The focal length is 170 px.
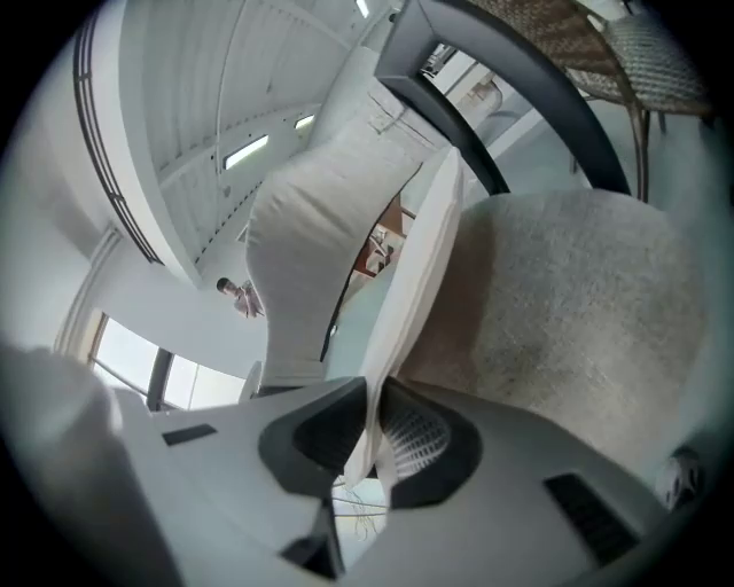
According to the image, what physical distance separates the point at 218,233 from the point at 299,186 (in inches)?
157.54

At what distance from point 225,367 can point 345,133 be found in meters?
3.237

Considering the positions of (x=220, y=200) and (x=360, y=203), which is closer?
(x=360, y=203)

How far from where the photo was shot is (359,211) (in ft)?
0.983

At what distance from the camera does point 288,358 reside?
0.304 metres

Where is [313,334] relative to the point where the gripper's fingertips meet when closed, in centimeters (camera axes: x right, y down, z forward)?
(-11.4, 3.7, 24.0)

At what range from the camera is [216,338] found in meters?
2.164

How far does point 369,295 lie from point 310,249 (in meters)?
1.238

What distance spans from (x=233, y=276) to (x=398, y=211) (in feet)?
10.065

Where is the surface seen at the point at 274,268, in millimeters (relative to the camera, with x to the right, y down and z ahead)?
(-212, -49, 349)

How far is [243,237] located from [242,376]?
2729 millimetres

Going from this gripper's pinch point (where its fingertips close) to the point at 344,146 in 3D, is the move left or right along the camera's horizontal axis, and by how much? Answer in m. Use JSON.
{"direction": "left", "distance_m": 0.032}

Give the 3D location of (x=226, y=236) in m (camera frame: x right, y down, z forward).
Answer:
(-2.952, -1.110, 2.843)

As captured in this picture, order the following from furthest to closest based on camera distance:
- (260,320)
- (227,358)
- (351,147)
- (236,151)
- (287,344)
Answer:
(260,320)
(227,358)
(236,151)
(287,344)
(351,147)

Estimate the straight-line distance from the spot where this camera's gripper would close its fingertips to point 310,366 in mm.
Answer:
256

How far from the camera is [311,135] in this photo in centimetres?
393.6

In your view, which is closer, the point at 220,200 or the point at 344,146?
the point at 344,146

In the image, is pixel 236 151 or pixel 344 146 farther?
pixel 236 151

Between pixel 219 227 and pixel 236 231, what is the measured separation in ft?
1.210

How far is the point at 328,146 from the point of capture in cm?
21.5

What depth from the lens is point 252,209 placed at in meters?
0.327

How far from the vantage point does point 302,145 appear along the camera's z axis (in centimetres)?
410.0

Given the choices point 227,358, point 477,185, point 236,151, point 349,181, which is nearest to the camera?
point 349,181

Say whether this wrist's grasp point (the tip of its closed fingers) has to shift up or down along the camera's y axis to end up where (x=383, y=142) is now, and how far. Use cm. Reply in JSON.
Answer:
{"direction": "up", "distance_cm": 26.9}

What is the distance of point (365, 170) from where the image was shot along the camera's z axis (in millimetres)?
239

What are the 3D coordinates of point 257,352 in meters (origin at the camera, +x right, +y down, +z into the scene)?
(-1.846, 0.994, 2.429)

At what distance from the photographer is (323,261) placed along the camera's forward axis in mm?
356
